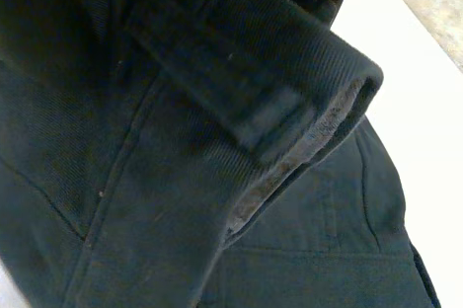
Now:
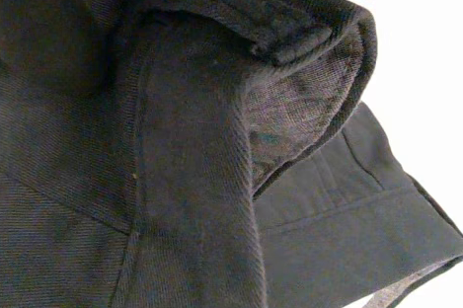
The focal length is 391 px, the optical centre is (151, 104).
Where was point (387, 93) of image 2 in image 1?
[446, 165]
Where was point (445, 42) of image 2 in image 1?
out of view
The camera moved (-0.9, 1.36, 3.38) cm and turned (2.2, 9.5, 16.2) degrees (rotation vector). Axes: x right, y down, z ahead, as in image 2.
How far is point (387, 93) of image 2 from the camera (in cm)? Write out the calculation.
In image 1: (446, 165)
Lens distortion: small
Without the rotation = (446, 165) rotated by (-2.2, -9.5, -16.2) degrees = (363, 105)
Parallax in x = 363 − 387 = -24 px
Pixels from centre = 363 − 151 = 212 px
Depth = (focal length × move right − pixels from centre × move ahead) ÷ parallax = (391 × (-0.9) − 212 × 3.38) ÷ (-24) = (-351.9 − 716.56) ÷ (-24) = -1068.46 ÷ (-24) = 44.5 cm
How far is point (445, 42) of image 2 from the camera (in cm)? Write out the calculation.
In image 1: out of view, so can't triangulate
Depth by eye ≈ 52.1 cm
